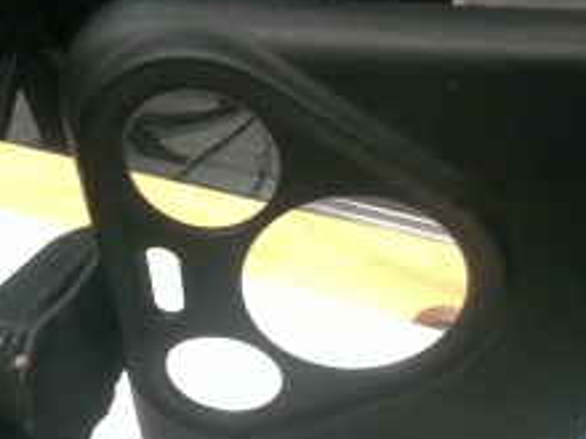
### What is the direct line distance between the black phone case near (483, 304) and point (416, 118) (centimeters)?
roughly 2.7 centimeters

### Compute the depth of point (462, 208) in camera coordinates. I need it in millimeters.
roughly 67 millimeters

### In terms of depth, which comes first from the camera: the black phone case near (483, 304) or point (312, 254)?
the black phone case near (483, 304)

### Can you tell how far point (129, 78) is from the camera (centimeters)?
roughly 6.3 centimeters

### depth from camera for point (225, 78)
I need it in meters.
roughly 0.062 meters

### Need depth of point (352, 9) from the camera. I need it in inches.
roughly 2.4 inches

